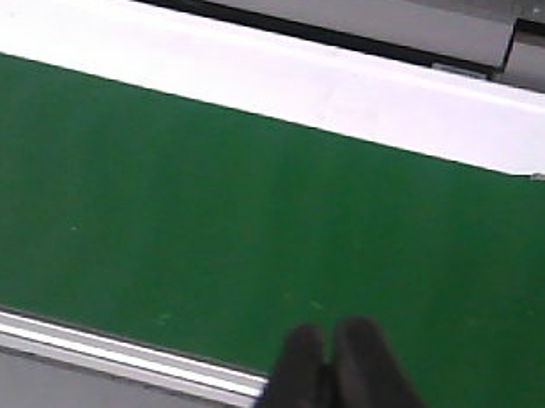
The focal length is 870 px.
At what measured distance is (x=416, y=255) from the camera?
0.370 metres

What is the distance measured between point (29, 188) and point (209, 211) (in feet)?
0.251

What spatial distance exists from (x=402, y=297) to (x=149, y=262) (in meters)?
0.103

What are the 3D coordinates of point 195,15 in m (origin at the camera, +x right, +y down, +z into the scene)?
(-0.055, -0.136, 0.625)

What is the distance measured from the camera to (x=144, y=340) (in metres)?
0.326

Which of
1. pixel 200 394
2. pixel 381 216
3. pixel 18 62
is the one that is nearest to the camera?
pixel 200 394

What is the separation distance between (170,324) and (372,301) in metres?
0.080

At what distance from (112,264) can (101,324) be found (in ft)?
0.097

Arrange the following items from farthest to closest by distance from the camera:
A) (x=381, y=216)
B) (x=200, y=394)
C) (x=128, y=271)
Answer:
(x=381, y=216)
(x=128, y=271)
(x=200, y=394)

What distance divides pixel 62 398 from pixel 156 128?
0.417ft

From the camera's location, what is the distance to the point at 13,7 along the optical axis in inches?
23.63

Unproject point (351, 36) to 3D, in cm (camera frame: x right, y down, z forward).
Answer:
(5.5, -11.8, 60.6)

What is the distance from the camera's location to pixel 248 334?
332 mm

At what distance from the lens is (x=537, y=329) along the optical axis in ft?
1.132

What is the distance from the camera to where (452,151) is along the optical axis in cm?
53.5

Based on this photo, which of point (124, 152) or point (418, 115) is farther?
point (418, 115)

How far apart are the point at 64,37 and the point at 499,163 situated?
0.294 meters

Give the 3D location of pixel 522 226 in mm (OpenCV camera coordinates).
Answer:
(113, 10, 388)

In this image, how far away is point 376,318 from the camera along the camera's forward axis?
1.123 ft

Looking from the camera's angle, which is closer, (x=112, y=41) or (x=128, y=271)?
(x=128, y=271)

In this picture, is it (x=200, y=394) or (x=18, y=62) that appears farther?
(x=18, y=62)

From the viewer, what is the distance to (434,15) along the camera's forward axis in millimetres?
576

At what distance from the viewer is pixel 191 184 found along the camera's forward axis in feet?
1.279
